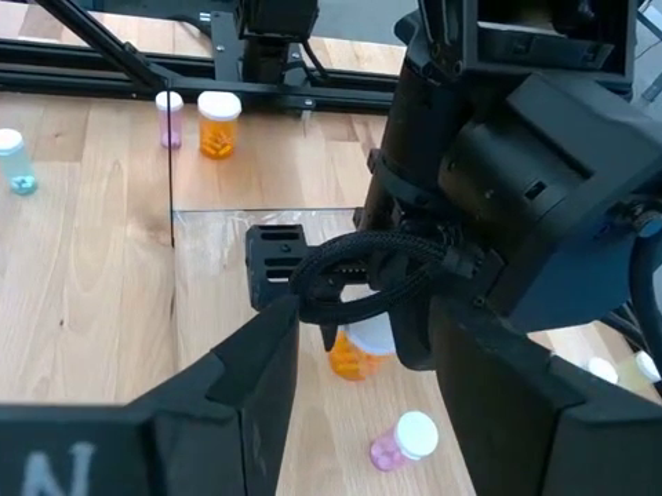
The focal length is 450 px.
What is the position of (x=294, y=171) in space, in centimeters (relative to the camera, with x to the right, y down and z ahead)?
(-4.4, -9.2, 53.7)

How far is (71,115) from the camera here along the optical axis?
50.4cm

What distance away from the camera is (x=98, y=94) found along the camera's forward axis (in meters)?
0.530

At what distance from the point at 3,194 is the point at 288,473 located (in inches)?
14.71

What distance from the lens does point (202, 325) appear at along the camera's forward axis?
1.134ft

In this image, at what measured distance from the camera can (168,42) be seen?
2.078 ft

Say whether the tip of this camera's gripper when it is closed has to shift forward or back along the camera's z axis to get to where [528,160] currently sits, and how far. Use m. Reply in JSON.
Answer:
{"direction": "forward", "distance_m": 0.036}

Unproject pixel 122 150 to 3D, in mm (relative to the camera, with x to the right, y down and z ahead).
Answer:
(-232, -108, 491)

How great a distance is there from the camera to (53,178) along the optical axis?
447 millimetres

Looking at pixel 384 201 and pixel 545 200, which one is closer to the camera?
pixel 545 200

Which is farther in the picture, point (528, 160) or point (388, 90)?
point (388, 90)

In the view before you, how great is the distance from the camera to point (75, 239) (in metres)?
0.412

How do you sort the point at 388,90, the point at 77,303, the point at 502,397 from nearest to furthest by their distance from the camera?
the point at 502,397, the point at 77,303, the point at 388,90

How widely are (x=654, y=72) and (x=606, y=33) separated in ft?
11.854

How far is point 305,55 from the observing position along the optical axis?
67.3 centimetres

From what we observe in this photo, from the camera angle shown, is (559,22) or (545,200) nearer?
(545,200)

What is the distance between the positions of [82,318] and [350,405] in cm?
23.4

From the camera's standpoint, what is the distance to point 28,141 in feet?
1.534

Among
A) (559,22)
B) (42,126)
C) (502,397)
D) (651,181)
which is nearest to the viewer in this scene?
(502,397)

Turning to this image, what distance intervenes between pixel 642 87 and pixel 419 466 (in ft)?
11.386

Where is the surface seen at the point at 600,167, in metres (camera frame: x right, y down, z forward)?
(0.078, -0.023, 0.130)

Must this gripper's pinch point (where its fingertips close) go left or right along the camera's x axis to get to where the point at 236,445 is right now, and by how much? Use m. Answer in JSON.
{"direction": "left", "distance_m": 0.022}

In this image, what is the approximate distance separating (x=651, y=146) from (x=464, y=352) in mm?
87

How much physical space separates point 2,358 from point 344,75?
0.541 metres

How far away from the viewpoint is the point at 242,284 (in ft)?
1.237

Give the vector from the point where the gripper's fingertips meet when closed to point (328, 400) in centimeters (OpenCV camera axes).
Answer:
(-1.0, 9.6, 22.7)

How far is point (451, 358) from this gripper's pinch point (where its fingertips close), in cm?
2.5
